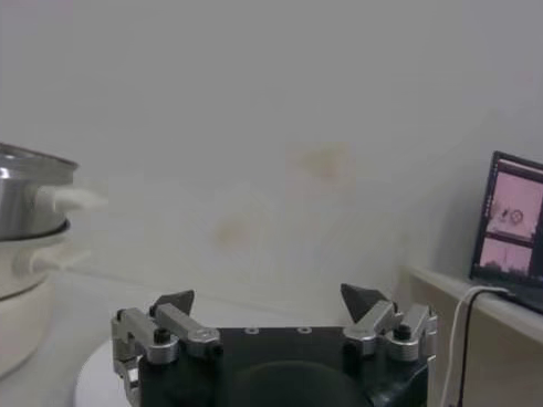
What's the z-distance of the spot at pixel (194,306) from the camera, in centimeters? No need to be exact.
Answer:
It's roughly 66cm from the lens.
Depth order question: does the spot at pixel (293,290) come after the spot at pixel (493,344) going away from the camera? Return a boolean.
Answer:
true
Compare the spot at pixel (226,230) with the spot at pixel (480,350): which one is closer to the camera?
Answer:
It looks like the spot at pixel (480,350) is nearer.
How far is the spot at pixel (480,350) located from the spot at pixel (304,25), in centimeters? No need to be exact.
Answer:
About 67cm.
